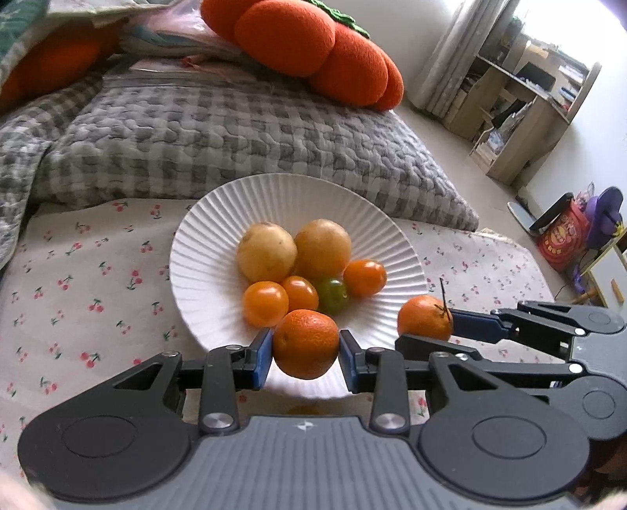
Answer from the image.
The surface at (x=114, y=74): more than 60 centimetres from the lens or not? Reply YES or NO.
Answer: NO
Which sits further from the lens, the surface at (x=376, y=358) or the surface at (x=347, y=169)?
Answer: surface at (x=347, y=169)
The surface at (x=242, y=469) and the surface at (x=408, y=261): how much farther off is the second one? Give it in centimetres. Number only.
Answer: 21.6
Along the viewing direction, how far away is the surface at (x=169, y=255)? Give it in centimetres. Number only.
Answer: 23.9
I'd like the distance from the camera to the surface at (x=497, y=132). Give it in centimetres. Number only.
Answer: 146.1
How far is the surface at (x=169, y=255) from the surface at (x=242, y=469)? Give it in centimetres. Number only.
Answer: 22.9
